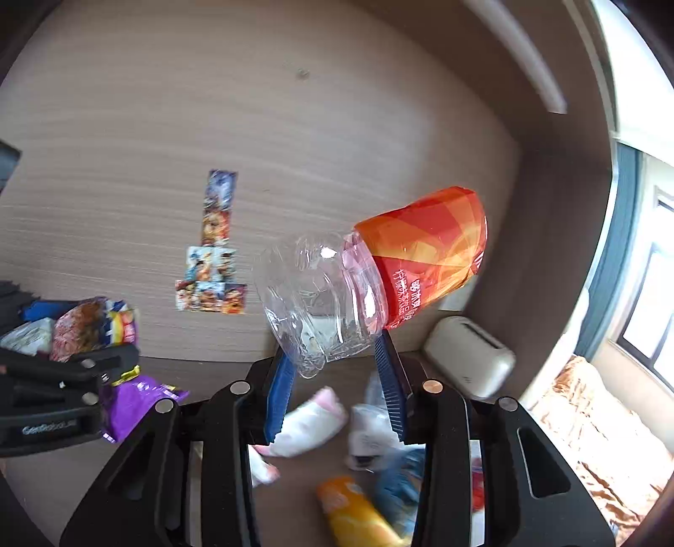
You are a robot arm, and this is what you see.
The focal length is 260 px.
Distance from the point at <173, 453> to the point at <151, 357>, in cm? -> 28.6
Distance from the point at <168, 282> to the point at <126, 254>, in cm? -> 6.3
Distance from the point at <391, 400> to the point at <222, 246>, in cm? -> 24.9
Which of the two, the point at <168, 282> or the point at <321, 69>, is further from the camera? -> point at <168, 282>
